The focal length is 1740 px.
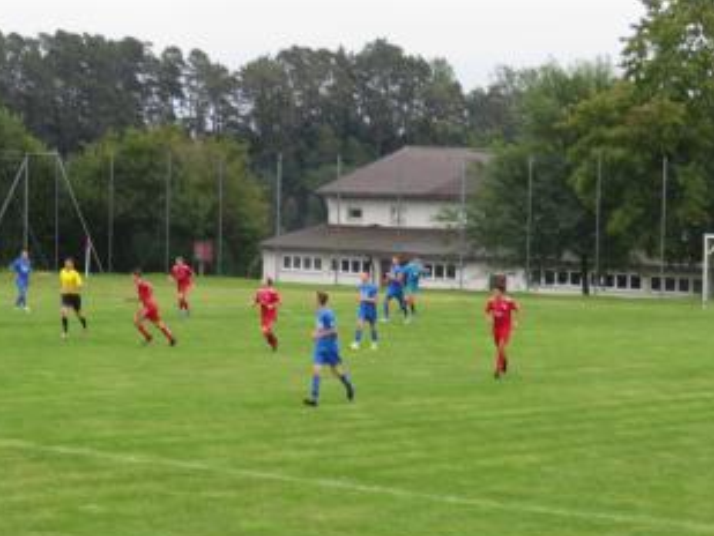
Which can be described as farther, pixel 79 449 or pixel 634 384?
pixel 634 384

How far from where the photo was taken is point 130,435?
23.3 m

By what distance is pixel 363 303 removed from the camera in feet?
130

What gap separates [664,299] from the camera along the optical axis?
80.0 meters

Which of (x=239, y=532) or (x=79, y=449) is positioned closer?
(x=239, y=532)

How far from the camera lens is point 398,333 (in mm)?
45570

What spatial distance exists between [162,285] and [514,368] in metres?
41.5

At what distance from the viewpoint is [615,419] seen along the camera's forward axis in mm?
26196

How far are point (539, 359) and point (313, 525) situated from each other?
69.3 feet

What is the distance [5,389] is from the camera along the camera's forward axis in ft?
95.8

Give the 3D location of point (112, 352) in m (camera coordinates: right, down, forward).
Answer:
(-5.26, 1.81, 37.24)

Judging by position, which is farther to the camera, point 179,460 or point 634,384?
point 634,384

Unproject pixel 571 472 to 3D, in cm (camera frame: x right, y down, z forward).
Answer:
(255, 243, 2057)

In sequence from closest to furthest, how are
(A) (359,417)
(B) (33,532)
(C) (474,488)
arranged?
(B) (33,532) → (C) (474,488) → (A) (359,417)

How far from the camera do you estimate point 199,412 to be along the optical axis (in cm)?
2605

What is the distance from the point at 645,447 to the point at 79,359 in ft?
51.1

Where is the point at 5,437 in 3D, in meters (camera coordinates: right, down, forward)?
(-4.65, 2.25, 22.92)

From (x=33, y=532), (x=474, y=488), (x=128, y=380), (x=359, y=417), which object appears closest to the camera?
(x=33, y=532)

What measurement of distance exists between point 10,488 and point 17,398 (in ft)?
29.8

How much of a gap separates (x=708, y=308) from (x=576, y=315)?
1060cm

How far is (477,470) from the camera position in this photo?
67.8ft

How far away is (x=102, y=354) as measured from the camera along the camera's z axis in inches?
1440

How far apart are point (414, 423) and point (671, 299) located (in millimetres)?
56168
